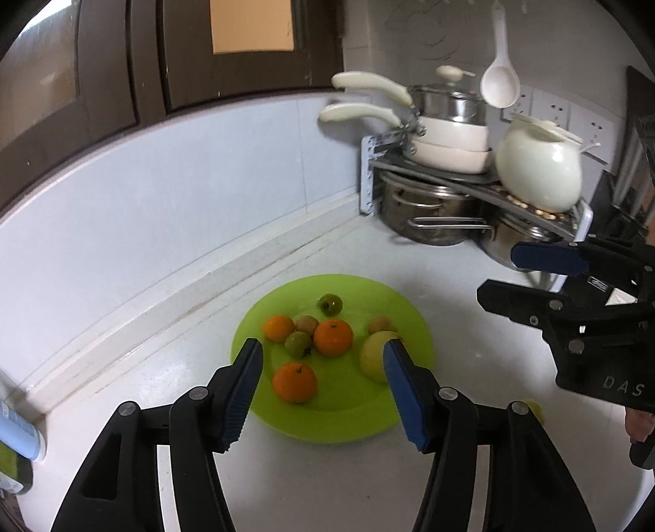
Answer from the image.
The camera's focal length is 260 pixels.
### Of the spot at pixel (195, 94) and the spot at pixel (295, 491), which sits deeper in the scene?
The spot at pixel (195, 94).

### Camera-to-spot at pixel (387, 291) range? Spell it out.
Thirty-three centimetres.

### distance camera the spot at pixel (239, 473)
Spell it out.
Seventeen centimetres.

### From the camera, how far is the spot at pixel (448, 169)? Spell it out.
Thirty-seven centimetres.

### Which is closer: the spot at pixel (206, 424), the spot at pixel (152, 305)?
The spot at pixel (206, 424).

